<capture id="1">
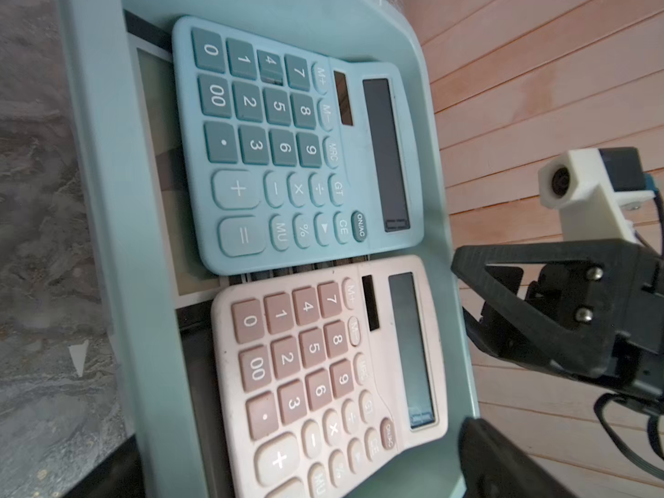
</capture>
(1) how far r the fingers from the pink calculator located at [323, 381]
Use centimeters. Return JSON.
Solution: {"result_cm": 5.1}
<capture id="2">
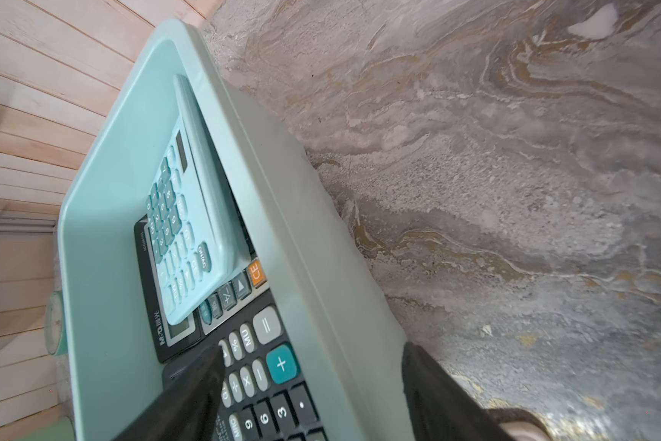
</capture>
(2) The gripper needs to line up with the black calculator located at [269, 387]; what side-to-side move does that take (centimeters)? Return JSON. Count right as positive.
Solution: {"right_cm": -2.9}
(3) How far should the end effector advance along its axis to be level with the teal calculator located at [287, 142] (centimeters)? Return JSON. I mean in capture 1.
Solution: {"result_cm": 9.5}
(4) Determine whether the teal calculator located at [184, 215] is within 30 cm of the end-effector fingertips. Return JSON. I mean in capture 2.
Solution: {"result": true}
